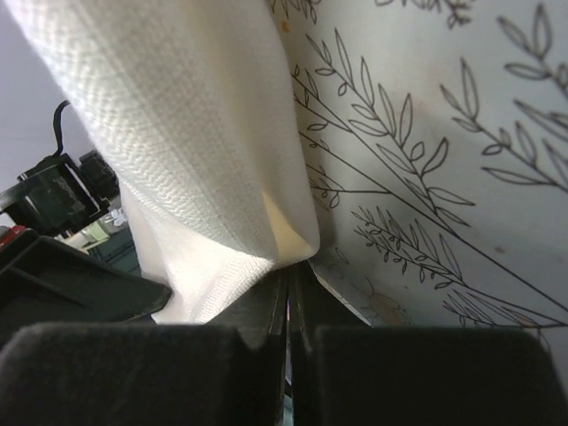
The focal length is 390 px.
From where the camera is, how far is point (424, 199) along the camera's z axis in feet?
0.220

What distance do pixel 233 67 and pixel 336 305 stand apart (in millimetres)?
57

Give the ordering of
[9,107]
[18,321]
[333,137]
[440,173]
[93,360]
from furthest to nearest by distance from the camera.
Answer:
[9,107] > [18,321] > [333,137] > [440,173] > [93,360]

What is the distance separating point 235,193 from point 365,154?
0.029m

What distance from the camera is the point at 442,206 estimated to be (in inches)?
2.52

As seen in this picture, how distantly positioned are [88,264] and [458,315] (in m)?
0.199

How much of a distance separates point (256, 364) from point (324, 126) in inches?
2.06

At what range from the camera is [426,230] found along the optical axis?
0.072m

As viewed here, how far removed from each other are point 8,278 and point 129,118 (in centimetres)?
18.0

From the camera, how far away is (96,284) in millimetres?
209

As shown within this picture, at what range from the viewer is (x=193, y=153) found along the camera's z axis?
0.246 feet

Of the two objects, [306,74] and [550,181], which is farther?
[306,74]

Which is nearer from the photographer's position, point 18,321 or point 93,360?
point 93,360

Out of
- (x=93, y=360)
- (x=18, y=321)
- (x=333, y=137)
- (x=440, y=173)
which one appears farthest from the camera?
(x=18, y=321)

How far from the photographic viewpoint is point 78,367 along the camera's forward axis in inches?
1.25

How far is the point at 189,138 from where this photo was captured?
0.240ft

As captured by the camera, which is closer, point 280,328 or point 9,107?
point 280,328

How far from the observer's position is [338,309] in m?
0.087

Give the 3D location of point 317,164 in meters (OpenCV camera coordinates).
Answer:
(0.008, -0.012, 0.094)

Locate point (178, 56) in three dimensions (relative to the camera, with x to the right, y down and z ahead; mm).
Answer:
(-18, -26, 65)

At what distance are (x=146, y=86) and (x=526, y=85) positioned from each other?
5.5cm

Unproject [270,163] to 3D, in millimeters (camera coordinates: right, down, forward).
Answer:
(-3, -11, 89)

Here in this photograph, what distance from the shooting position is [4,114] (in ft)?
2.114
